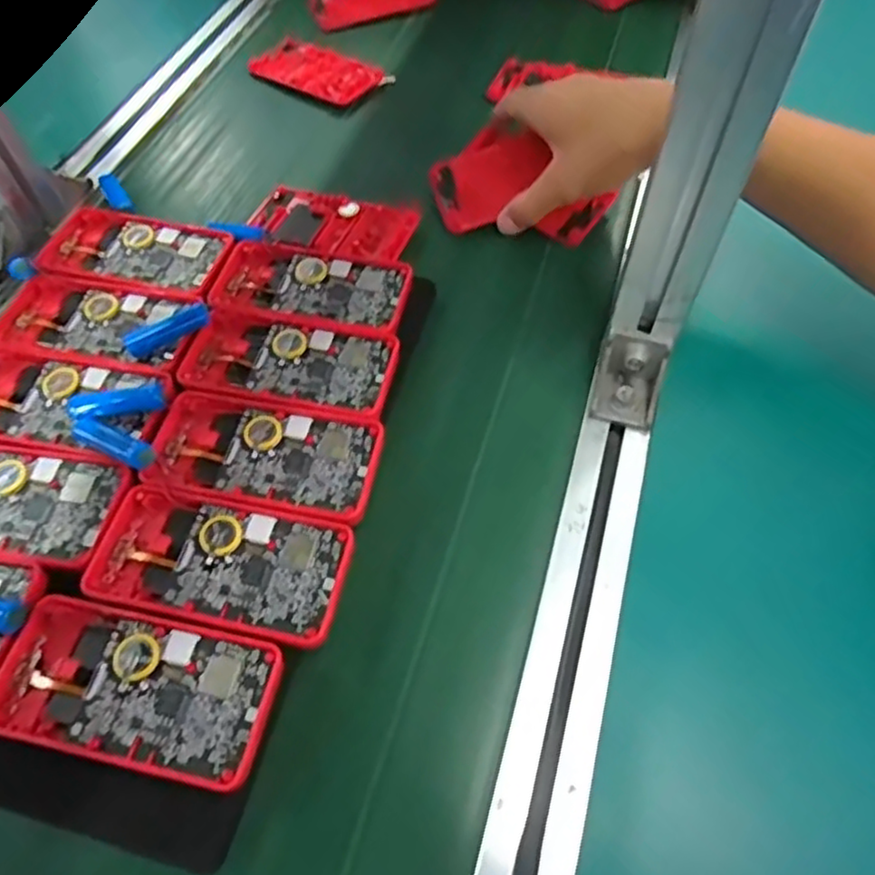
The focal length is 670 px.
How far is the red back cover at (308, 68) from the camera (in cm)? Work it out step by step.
Edge pixels: (247, 65), (386, 83)
True size ~ 12.8 cm
Apparent size = sqrt((386 - 247)**2 + (83 - 65)**2) = 140 px
Depth = focal length * true size / apparent size = 670 * 12.8 / 140 = 61.3 cm
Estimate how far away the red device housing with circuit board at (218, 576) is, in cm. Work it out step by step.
Edge pixels: (103, 534), (341, 594)
True size ~ 12.2 cm
Apparent size = sqrt((341 - 103)**2 + (594 - 534)**2) = 245 px
Depth = focal length * true size / apparent size = 670 * 12.2 / 245 = 33.4 cm
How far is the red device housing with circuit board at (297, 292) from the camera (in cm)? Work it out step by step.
Edge pixels: (221, 269), (407, 299)
True size ~ 12.4 cm
Apparent size = sqrt((407 - 221)**2 + (299 - 269)**2) = 188 px
Depth = focal length * true size / apparent size = 670 * 12.4 / 188 = 44.2 cm
